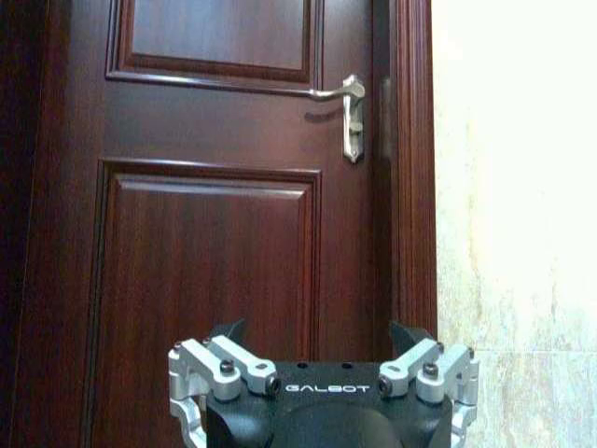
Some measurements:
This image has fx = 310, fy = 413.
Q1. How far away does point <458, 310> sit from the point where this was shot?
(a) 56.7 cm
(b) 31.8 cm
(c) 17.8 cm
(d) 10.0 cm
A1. (a) 56.7 cm

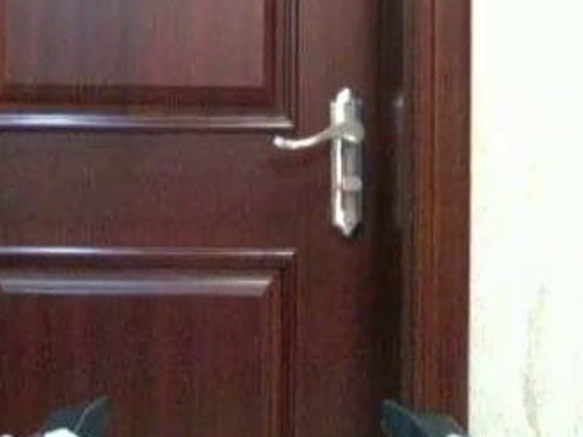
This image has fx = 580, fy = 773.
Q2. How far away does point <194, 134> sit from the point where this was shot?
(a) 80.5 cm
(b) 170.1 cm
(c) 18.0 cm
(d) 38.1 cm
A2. (a) 80.5 cm

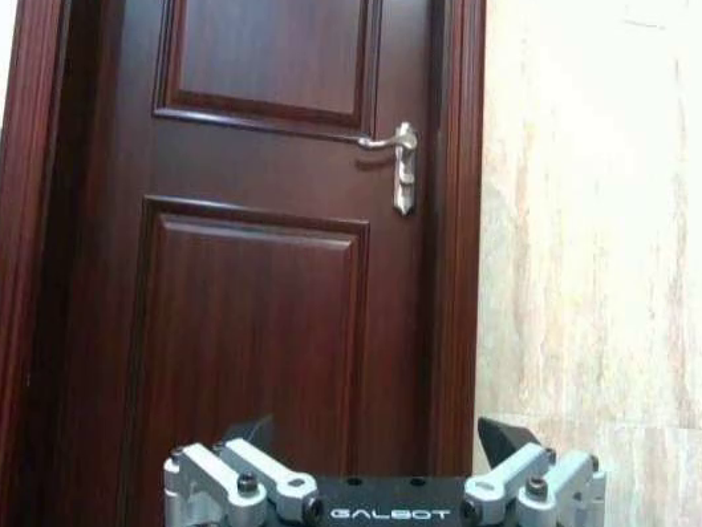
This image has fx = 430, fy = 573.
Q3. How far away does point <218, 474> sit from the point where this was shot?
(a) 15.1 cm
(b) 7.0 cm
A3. (a) 15.1 cm

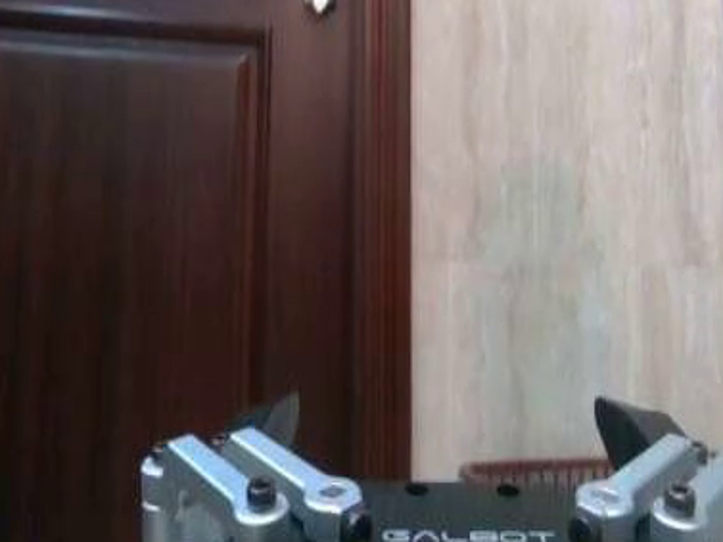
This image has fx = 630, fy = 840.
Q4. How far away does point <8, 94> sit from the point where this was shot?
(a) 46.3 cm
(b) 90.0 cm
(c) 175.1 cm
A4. (b) 90.0 cm

